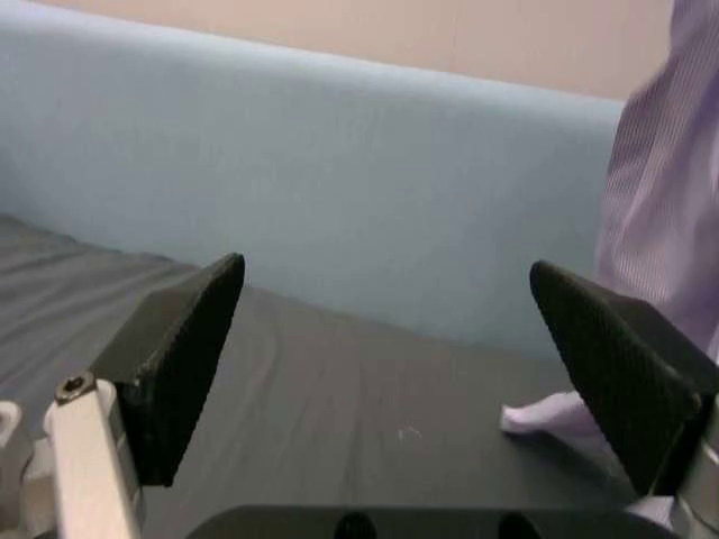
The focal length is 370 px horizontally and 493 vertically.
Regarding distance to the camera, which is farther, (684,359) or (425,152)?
(425,152)

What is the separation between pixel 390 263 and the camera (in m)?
0.723

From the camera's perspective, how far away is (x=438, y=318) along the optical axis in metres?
0.735

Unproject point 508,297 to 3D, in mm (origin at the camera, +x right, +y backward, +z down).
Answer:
(291, -698, 37)

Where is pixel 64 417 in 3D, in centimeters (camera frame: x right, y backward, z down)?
(-5.6, -7.0, 2.1)

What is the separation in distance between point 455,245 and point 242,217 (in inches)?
16.84

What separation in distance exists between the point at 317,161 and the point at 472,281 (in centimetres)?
34.3

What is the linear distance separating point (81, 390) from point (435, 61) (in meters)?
0.757

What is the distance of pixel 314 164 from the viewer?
69.4 cm

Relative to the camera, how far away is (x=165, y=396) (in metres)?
0.081

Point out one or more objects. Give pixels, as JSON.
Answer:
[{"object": "shirt", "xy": [662, 215]}]

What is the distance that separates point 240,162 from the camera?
71.1 centimetres

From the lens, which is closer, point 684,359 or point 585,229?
point 684,359

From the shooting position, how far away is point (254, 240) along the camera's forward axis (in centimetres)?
75.8

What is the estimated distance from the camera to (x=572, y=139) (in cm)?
61.1

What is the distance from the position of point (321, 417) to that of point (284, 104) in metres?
0.433

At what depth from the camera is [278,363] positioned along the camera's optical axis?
529 millimetres
